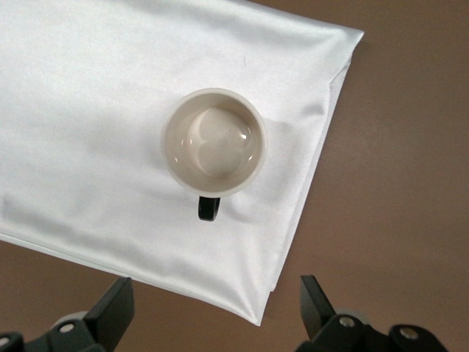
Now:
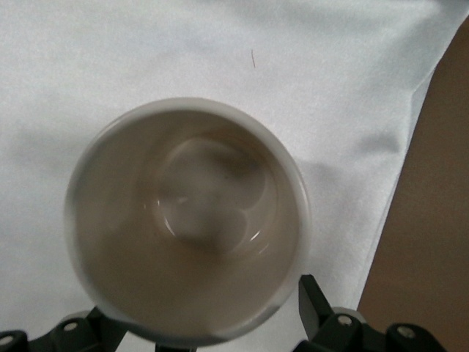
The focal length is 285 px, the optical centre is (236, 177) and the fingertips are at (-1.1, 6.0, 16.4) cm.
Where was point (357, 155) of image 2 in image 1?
[302, 116]
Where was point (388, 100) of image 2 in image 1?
[318, 85]
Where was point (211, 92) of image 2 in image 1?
[220, 80]
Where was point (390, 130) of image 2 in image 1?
[319, 102]
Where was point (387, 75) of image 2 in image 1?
[318, 71]
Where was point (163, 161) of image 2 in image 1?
[194, 122]
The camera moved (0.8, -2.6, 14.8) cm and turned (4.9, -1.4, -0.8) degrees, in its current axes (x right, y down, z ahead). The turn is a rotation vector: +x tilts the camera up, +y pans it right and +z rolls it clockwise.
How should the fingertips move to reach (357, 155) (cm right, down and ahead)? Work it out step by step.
Same point in image 1: (302, 116)
Lens distortion: small
Without the rotation = (302, 116) rotated by (-4.9, 1.4, 0.8) degrees = (309, 142)
Disparity in x = 309 − 357 = -48 px
Pixels from centre = 309 − 236 = 73 px
Depth = (focal length × move right − pixels from centre × move ahead) / disparity = (285 × 0.8 − 73 × 14.8) / (-48) = (228 − 1080.4) / (-48) = -852.4 / (-48) = 17.8 cm
Right of the camera = (x − centre x) × depth / focal length = (357 − 236) × 17.8 / 285 = 7.6 cm
Down from the camera = (y − centre y) × depth / focal length = (155 − 177) × 17.8 / 285 = -1.4 cm
Offset = (right, down, depth) − fingertips = (7.6, -1.4, 17.8) − (-1.1, 6.0, 16.4) = (8.7, -7.4, 1.4) cm
Between the fingers? no
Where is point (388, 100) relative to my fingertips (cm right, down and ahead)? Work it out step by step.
Same point in image 1: (318, 85)
Lens distortion: small
Without the rotation = (318, 85) rotated by (-4.9, 1.4, 0.8) degrees = (325, 112)
Disparity in x = 325 − 388 = -63 px
Pixels from centre = 325 − 236 = 89 px
Depth = (focal length × move right − pixels from centre × move ahead) / disparity = (285 × 0.8 − 89 × 14.8) / (-63) = (228 − 1317.2) / (-63) = -1089.2 / (-63) = 17.3 cm
Right of the camera ≈ 9.4 cm
Down from the camera ≈ -4.7 cm
Offset = (right, down, depth) − fingertips = (9.4, -4.7, 17.3) − (-1.1, 6.0, 16.4) = (10.5, -10.7, 0.9) cm
Between the fingers? no
